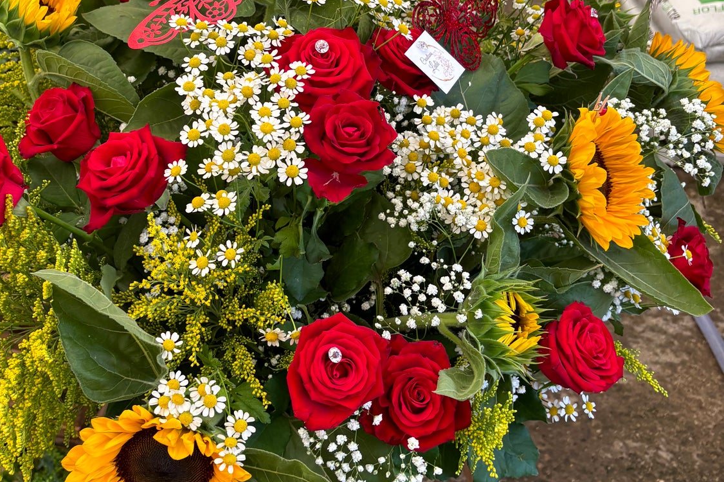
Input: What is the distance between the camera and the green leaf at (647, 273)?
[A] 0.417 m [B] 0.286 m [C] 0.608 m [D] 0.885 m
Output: D
